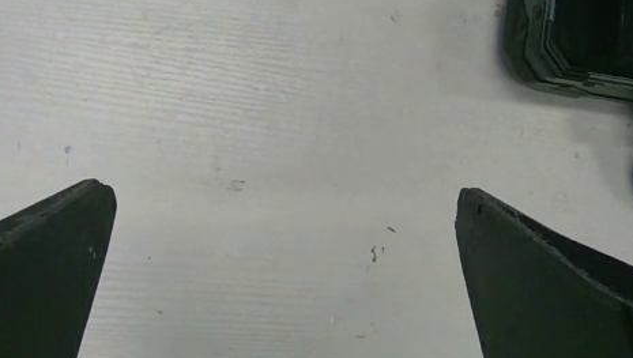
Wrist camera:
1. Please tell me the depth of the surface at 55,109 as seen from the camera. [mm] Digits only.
291
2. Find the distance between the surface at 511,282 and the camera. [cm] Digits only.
11.2
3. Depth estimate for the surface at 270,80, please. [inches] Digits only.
12.3
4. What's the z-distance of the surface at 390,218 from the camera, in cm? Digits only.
32.7
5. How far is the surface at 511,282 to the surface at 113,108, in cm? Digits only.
23.8
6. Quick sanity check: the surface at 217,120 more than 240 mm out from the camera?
yep
